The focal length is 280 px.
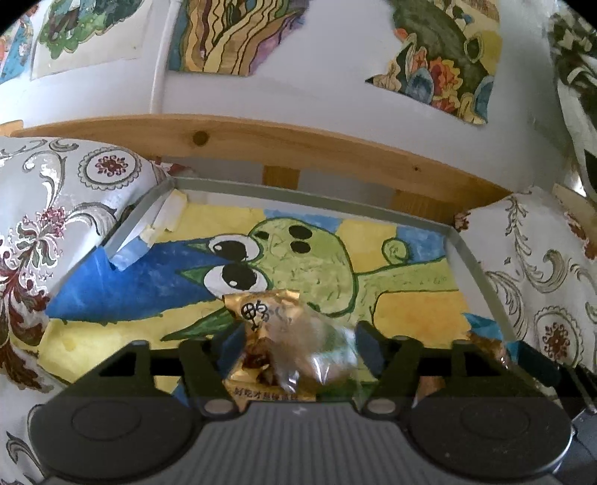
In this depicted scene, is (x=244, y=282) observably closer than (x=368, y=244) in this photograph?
Yes

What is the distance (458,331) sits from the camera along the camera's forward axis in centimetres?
22.5

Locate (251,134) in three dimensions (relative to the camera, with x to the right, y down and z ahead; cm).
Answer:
(-6.0, -15.1, 30.8)

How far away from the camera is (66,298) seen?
0.140 meters

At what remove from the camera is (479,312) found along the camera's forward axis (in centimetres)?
23.3

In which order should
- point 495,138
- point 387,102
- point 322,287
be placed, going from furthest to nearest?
point 495,138 → point 387,102 → point 322,287

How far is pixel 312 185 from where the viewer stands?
350mm

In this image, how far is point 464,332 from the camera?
224 mm

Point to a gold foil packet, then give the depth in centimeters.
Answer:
(258, 317), 18.6 centimeters

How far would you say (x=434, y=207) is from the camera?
1.233 feet

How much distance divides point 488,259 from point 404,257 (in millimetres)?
105

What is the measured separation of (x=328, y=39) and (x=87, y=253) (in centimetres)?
39.7

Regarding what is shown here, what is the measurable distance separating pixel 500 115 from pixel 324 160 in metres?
0.376

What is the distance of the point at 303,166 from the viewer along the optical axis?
0.336 m

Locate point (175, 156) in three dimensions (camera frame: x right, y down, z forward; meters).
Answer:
(-0.159, -0.129, 0.307)

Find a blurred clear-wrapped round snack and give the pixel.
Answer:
[321,354]

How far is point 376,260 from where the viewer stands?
284 millimetres

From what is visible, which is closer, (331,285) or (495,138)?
(331,285)

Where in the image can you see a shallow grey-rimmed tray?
(310, 200)

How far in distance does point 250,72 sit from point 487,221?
379 millimetres
